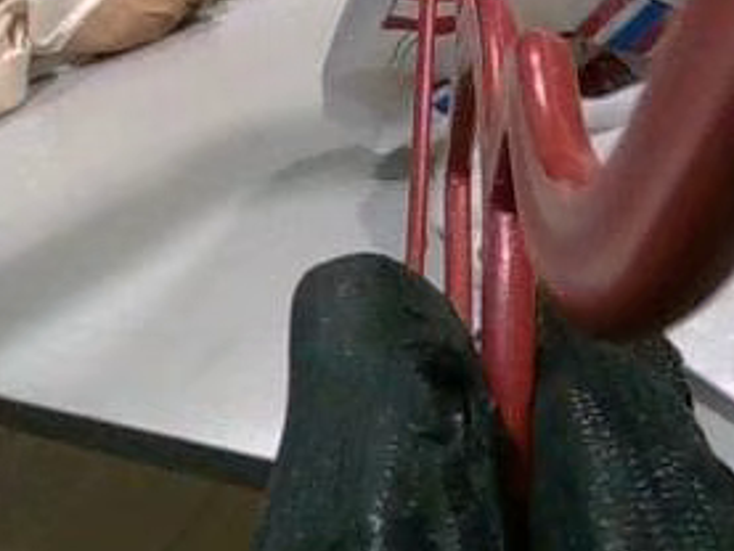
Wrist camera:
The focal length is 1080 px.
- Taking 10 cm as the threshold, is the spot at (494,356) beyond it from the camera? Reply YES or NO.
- NO
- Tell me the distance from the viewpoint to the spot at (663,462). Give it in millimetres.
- About 64 mm
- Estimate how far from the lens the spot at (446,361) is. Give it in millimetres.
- About 71 mm
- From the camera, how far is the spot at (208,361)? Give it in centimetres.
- About 35.0 cm
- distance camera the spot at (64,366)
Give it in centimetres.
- About 36.9 cm
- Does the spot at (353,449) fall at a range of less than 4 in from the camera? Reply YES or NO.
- YES
